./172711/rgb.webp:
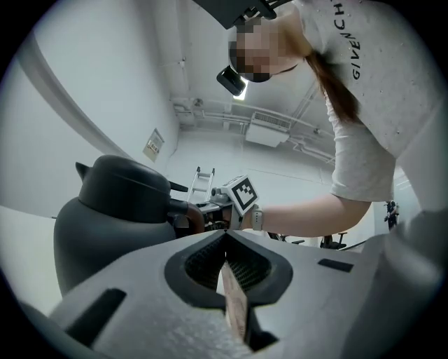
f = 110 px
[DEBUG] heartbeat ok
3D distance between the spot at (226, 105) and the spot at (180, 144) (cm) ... 152
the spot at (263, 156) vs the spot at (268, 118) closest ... spot at (268, 118)
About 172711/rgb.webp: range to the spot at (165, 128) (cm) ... 204
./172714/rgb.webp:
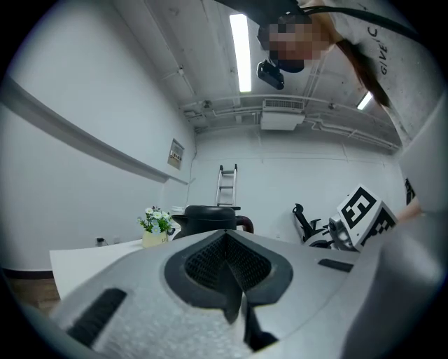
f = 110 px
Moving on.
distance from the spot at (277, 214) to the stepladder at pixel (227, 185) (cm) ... 128
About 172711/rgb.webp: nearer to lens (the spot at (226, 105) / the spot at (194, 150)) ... spot at (226, 105)
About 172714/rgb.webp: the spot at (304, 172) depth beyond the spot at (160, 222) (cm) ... 180
